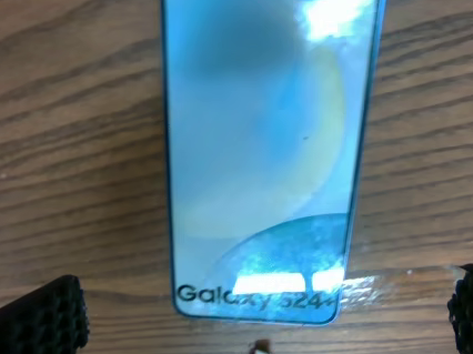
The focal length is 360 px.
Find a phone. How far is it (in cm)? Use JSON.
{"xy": [273, 28], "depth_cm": 12.4}
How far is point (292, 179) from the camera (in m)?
0.142
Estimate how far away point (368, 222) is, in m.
0.157
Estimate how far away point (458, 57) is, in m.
0.134
